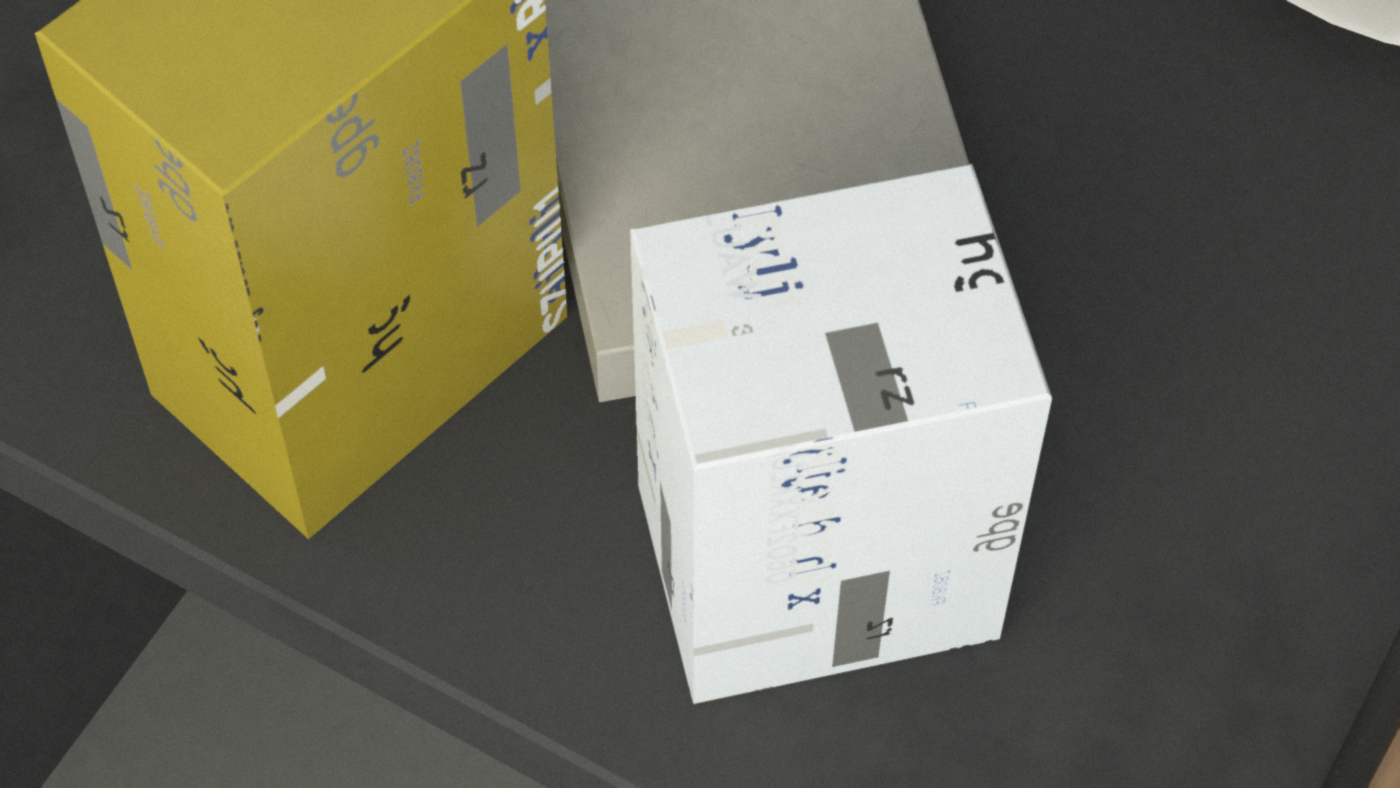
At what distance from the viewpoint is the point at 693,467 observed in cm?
60.2

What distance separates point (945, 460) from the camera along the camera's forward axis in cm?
62.4

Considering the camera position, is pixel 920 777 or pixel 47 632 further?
pixel 47 632

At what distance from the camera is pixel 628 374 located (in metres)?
0.739

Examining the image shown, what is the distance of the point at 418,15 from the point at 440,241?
3.03 inches

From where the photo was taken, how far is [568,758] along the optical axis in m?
0.700

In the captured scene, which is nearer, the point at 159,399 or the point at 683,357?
the point at 683,357

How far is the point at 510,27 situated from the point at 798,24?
157 millimetres

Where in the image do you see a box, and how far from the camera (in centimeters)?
(833, 428), 60.6 centimeters

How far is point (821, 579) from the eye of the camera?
26.01 inches

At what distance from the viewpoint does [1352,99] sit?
799mm

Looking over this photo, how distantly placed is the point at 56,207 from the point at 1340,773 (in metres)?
0.371

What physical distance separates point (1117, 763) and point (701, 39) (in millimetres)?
227

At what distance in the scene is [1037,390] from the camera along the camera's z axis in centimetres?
61.0

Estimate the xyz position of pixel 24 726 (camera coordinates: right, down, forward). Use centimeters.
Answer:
(-32.0, 15.7, 135.3)

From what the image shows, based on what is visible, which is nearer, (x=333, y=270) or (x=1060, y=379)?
(x=333, y=270)

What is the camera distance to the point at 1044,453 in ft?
2.432

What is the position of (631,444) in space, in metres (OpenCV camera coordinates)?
(-0.018, 0.013, 0.742)
